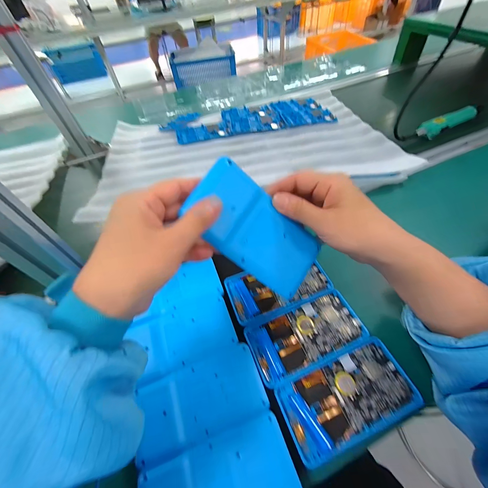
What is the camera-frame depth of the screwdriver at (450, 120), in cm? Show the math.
Edge pixels: (417, 136), (475, 107)
Physical span across the view ≈ 16.1 cm
Apparent span = √((475 - 417)² + (136 - 107)²) = 65 px
Focal length ≈ 240 px
Distance from the camera = focal length × physical span / apparent span = 240 × 16.1 / 65 = 59.4 cm
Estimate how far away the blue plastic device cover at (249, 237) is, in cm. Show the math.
Edge pixels: (199, 182), (304, 279)
Physical span across the view ≈ 13.1 cm
Apparent span = √((304 - 199)² + (279 - 182)²) = 143 px
Distance from the camera = focal length × physical span / apparent span = 240 × 13.1 / 143 = 22.0 cm
